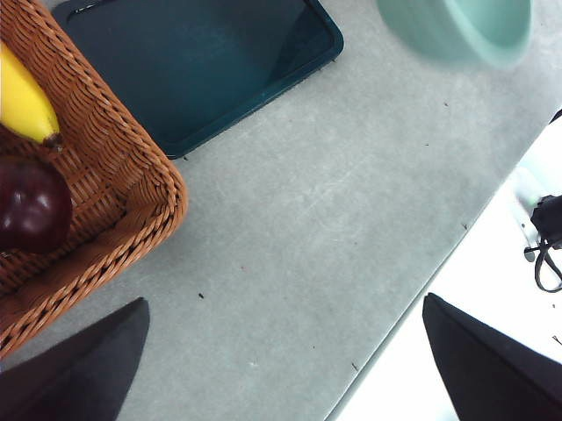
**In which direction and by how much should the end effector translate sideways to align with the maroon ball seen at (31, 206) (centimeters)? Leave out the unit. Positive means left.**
15.7

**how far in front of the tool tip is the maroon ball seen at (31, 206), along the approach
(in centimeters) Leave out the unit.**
12.4

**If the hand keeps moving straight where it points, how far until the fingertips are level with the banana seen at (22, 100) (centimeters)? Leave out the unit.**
17.7

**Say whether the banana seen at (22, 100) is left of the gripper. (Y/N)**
Y

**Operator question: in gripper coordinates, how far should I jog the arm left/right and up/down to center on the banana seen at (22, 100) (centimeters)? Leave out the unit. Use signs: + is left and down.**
18.2, -4.6

